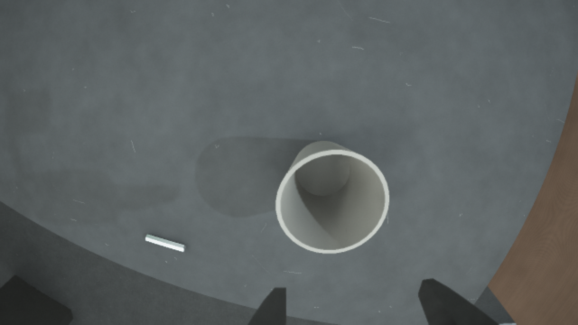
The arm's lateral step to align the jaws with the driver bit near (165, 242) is 16.8cm to the left.
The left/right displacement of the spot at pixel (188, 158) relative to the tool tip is 12.9cm to the left.
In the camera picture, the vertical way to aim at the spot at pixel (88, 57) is up.
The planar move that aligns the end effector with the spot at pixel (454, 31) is 12.9cm to the right and 14.3cm up.
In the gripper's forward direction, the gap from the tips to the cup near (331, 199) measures 15.1cm.
